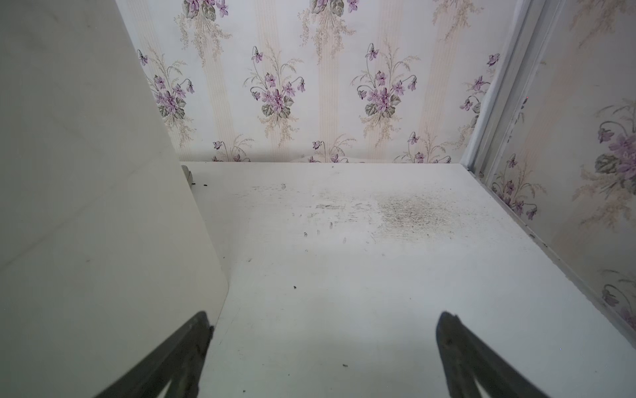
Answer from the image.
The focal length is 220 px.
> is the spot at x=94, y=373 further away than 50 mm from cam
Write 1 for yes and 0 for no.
1
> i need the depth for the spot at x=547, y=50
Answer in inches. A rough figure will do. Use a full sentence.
The spot at x=547, y=50 has a depth from the camera of 14 in.
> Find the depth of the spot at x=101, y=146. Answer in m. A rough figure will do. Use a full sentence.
In camera coordinates, the spot at x=101, y=146 has a depth of 0.11 m.
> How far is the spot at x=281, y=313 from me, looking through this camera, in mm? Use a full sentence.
The distance from the camera to the spot at x=281, y=313 is 218 mm.
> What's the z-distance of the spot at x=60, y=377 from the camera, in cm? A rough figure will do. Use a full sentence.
The spot at x=60, y=377 lies at roughly 9 cm from the camera.
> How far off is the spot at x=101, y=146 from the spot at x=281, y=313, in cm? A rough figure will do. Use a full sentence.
Measured in 3D, the distance from the spot at x=281, y=313 to the spot at x=101, y=146 is 18 cm.
